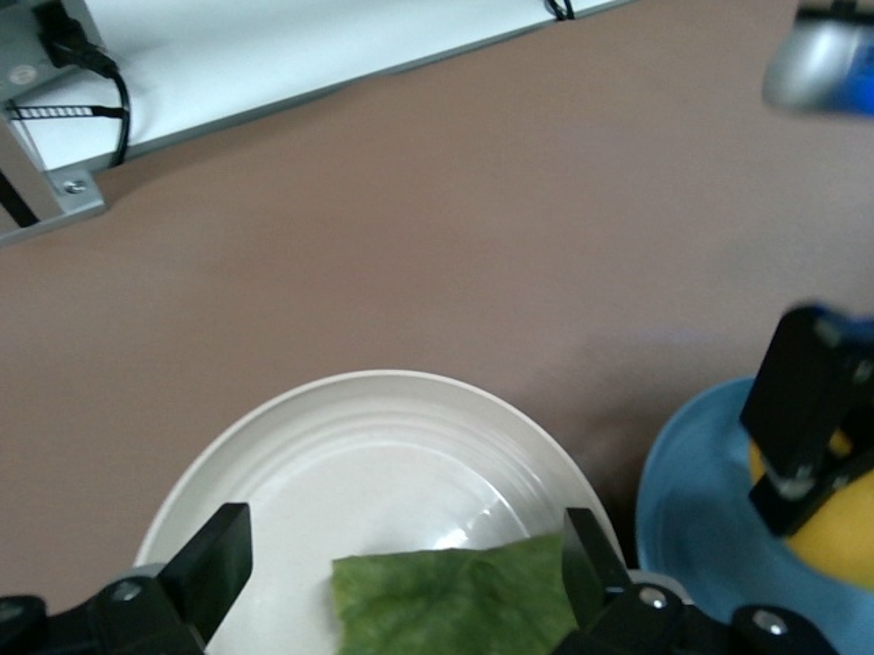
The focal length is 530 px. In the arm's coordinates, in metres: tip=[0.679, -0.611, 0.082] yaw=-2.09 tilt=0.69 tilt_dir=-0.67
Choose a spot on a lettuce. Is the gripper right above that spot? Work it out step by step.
Lettuce: at (451, 602)
Going straight down, the gripper lands at: (400, 567)
Error right in the image ~ 0.021 m
Error up in the image ~ -0.013 m
Image right, in the arm's axes = (cos(yaw), sin(yaw)) = (cos(-2.09), sin(-2.09)) = (-0.496, -0.868)
Image up, in the arm's axes = (-sin(yaw), cos(yaw)) = (0.868, -0.496)
Move = error right * image right + error up * image up = 0.021 * (-0.496, -0.868) + (-0.013) * (0.868, -0.496) = (-0.022, -0.012) m
Target = tip + move = (0.679, -0.611) + (-0.022, -0.012) = (0.657, -0.623) m
Length of the move = sqrt((-0.022)**2 + (-0.012)**2) = 0.025 m
Lined up (within 0.02 m)? 0.025 >= 0.02, so no
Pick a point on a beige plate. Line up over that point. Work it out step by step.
Beige plate: at (343, 437)
Going straight down, the gripper lands at: (400, 567)
Error right in the image ~ -0.028 m
Error up in the image ~ 0.061 m
Image right, in the arm's axes = (cos(yaw), sin(yaw)) = (cos(-2.09), sin(-2.09)) = (-0.496, -0.868)
Image up, in the arm's axes = (-sin(yaw), cos(yaw)) = (0.868, -0.496)
Move = error right * image right + error up * image up = -0.028 * (-0.496, -0.868) + 0.061 * (0.868, -0.496) = (0.067, -0.006) m
Target = tip + move = (0.679, -0.611) + (0.067, -0.006) = (0.746, -0.617) m
Length of the move = sqrt(0.067**2 + (-0.006)**2) = 0.067 m
Lined up before the move (within 0.02 m)? 0.067 >= 0.02, so no
